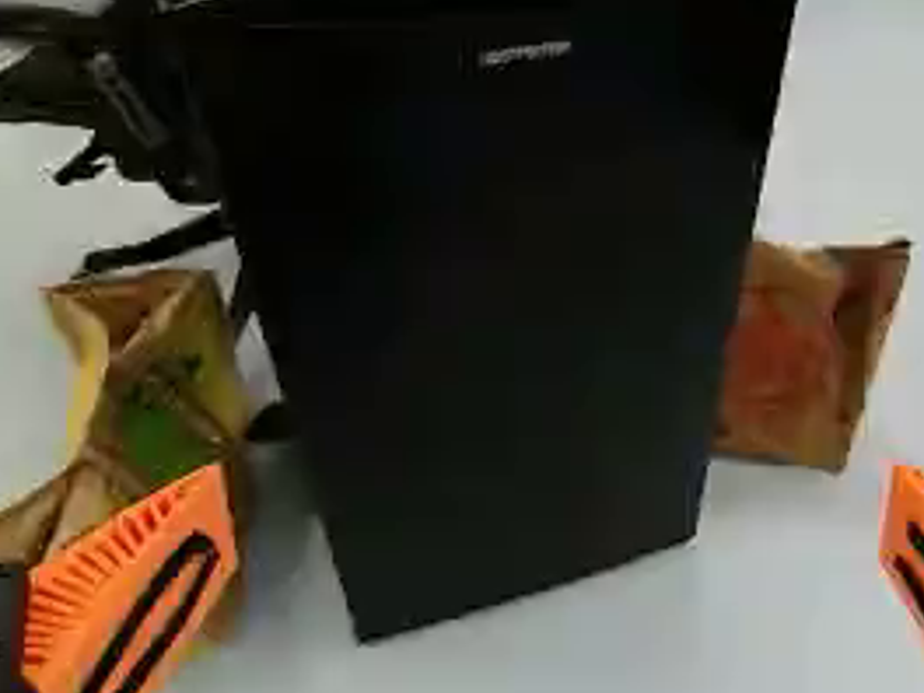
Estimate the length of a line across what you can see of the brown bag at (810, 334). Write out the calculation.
Physical span ≈ 31.6 cm
Opposite edges: (784, 459), (830, 247)
Span in pixels = √((830 - 784)² + (459 - 247)²) = 217 px
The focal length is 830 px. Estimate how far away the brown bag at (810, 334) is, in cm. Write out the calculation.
Depth = focal length × physical span / span in pixels = 830 × 31.6 / 217 = 120.9 cm
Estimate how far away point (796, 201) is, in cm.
175.4
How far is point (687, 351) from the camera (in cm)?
87.0
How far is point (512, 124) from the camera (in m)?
0.633
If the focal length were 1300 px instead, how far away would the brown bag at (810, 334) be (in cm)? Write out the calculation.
Depth = focal length × physical span / span in pixels = 1300 × 31.6 / 217 = 189.3 cm
